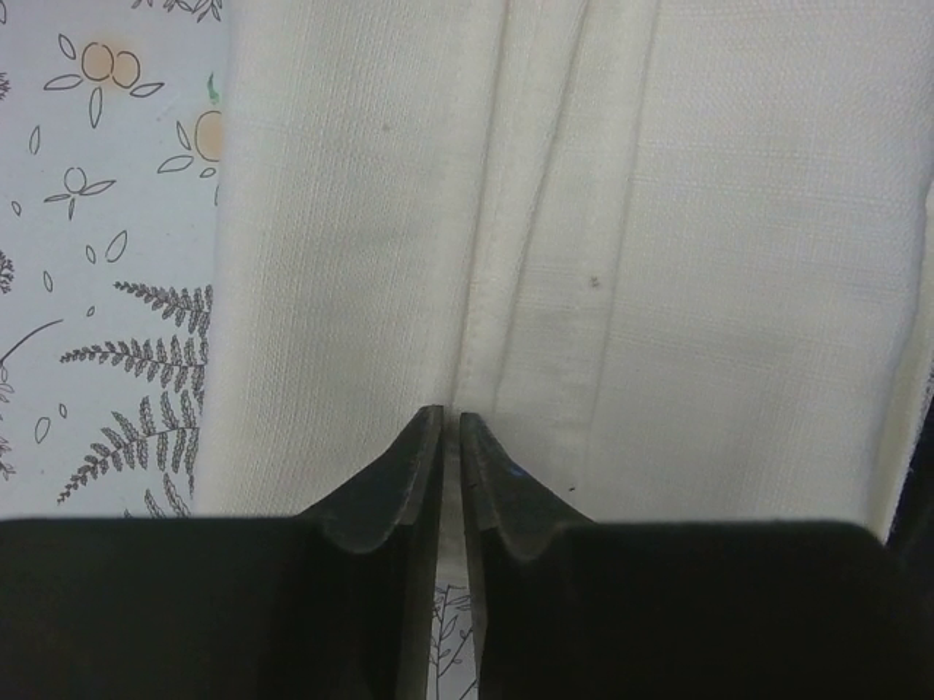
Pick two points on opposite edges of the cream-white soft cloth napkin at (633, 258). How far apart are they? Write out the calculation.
Real span ≈ 16.6 cm
Edge pixels: (219, 245), (921, 268)
Apparent span = √((921 - 219)² + (268 - 245)²) = 702 px
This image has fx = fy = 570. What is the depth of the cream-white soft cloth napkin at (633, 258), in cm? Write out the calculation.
Depth = focal length × real span / apparent span = 570 × 16.6 / 702 = 13.5 cm
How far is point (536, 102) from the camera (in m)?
0.136
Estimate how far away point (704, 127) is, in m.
0.132
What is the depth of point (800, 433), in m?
0.131
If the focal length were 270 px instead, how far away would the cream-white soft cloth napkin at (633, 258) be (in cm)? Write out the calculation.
Depth = focal length × real span / apparent span = 270 × 16.6 / 702 = 6.4 cm
